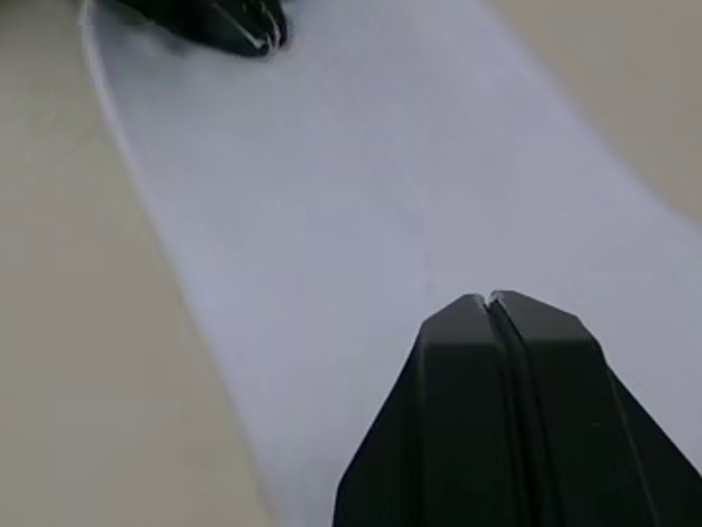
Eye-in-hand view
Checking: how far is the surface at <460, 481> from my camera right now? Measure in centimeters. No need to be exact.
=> 6cm
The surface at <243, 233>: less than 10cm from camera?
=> no
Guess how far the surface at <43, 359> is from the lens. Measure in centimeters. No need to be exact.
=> 13cm
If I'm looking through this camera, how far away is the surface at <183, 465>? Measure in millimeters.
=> 112mm
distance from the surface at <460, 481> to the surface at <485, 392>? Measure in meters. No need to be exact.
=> 0.01m
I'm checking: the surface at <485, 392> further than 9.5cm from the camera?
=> no
